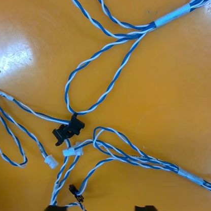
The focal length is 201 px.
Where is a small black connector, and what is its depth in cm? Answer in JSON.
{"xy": [67, 130], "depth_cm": 12.8}
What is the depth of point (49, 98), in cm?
12.9
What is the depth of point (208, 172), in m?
0.141
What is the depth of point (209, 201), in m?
0.148
